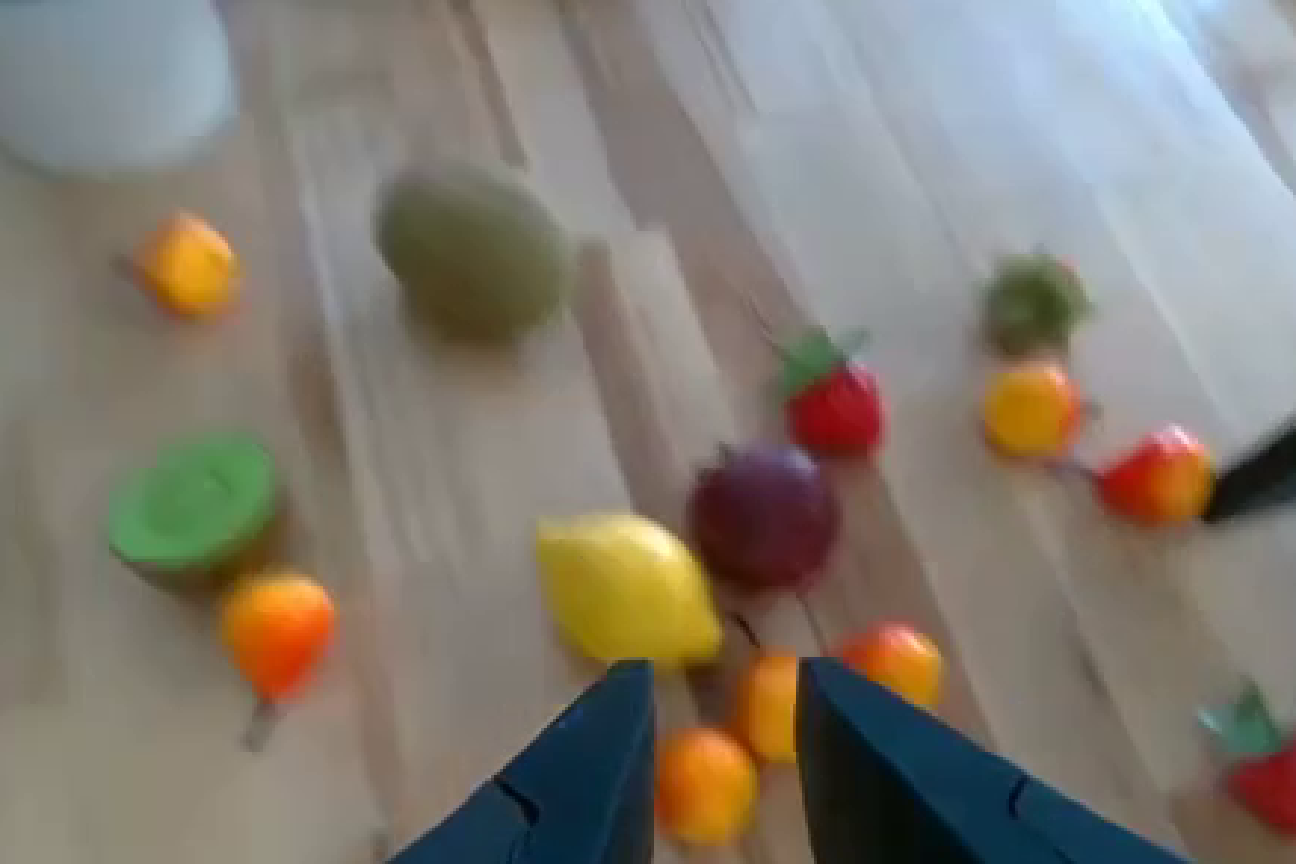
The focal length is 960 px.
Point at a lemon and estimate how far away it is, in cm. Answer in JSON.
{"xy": [625, 587], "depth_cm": 27.2}
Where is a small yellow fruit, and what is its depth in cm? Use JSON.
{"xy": [187, 258], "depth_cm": 32.6}
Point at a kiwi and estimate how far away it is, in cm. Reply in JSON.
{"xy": [474, 247], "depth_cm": 31.5}
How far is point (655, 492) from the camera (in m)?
0.33
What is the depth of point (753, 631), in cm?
30.7
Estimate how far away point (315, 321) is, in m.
0.35
